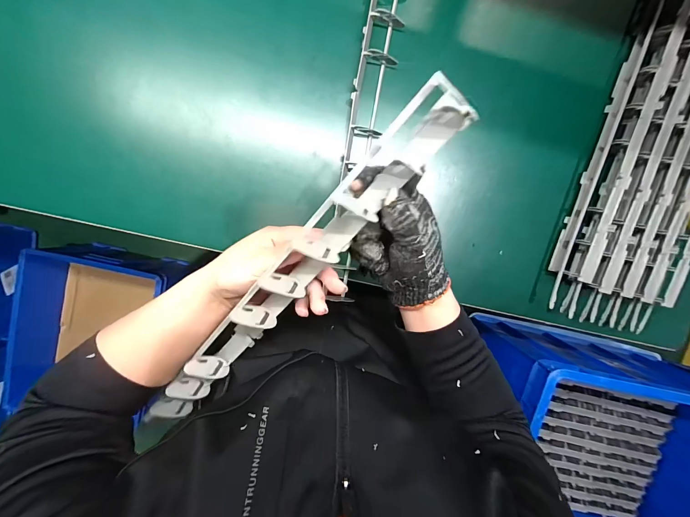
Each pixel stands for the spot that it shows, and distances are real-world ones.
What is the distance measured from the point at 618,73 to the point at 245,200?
1.788 ft

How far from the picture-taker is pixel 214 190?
0.438 metres

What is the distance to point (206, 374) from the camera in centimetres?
31.7

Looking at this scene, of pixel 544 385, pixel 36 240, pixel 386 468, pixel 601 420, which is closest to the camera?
pixel 386 468

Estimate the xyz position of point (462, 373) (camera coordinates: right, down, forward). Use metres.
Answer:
(0.121, 0.118, 0.324)

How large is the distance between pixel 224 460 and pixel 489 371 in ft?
0.873

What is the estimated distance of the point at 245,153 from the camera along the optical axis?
433 mm

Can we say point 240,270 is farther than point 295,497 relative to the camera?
Yes

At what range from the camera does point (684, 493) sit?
687mm

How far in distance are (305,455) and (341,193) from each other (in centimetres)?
18.1

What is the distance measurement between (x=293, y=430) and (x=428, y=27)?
1.649 ft

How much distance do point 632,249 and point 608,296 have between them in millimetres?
73

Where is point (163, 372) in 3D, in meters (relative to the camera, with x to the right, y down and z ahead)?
(-0.177, 0.111, 0.308)

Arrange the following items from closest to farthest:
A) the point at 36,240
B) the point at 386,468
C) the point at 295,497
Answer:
the point at 295,497, the point at 386,468, the point at 36,240

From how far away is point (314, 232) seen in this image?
0.908 ft

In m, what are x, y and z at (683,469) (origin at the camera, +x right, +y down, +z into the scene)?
(0.739, 0.461, 0.689)

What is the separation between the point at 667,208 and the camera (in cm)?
42.4

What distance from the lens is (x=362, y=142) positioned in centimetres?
43.9

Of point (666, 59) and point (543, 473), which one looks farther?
point (666, 59)

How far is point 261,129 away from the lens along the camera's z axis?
0.431 meters

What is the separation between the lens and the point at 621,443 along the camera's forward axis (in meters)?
0.729

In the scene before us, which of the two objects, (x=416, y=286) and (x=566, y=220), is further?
(x=566, y=220)

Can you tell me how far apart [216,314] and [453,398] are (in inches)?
9.88
